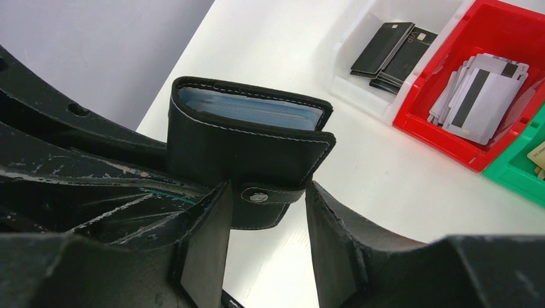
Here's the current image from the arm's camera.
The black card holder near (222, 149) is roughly 7.0 cm across.
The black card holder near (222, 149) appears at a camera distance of 12.3 cm.
